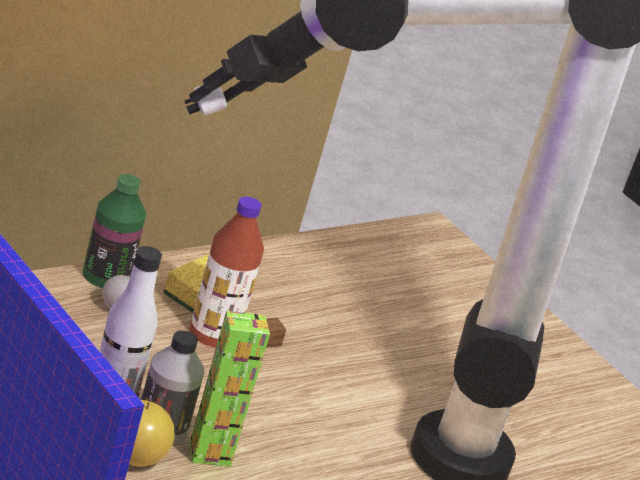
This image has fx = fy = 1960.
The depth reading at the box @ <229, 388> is 2.31 m.
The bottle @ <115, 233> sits 2.59 m from the camera.
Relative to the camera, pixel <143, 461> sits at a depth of 2.30 m.
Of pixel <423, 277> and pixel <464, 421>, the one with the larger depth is pixel <423, 277>.
